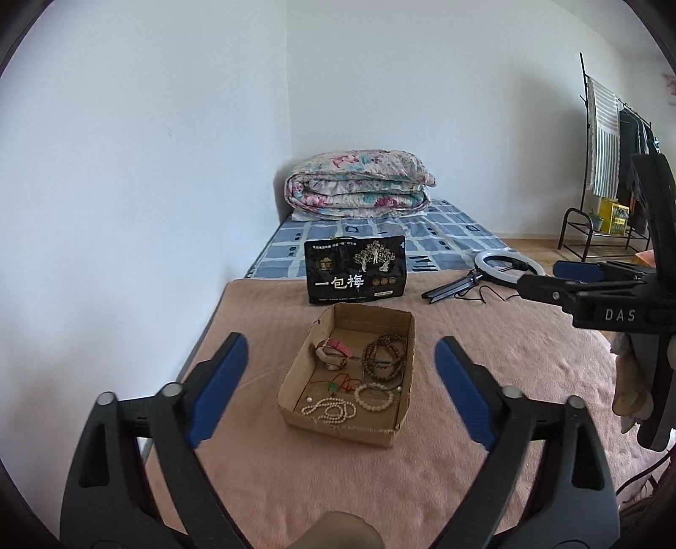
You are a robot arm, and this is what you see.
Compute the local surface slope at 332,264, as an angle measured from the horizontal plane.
74°
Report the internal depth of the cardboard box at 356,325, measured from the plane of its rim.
2.2 inches
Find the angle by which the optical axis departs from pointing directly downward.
62°
